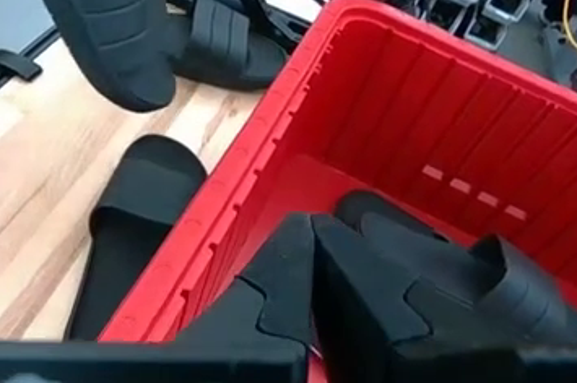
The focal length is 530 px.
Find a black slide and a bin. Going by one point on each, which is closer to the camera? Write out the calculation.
Black slide: pixel (158, 179), depth ≈ 47.9 cm
Bin: pixel (400, 114), depth ≈ 53.8 cm
Depths: 47.9 < 53.8
Closer: black slide
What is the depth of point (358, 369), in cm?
7.1
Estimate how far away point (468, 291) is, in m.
0.463
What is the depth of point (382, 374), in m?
0.061
